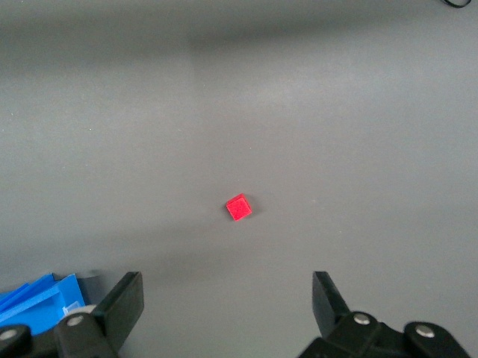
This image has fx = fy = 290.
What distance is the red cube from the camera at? about 56.4 cm
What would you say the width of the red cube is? about 3.8 cm
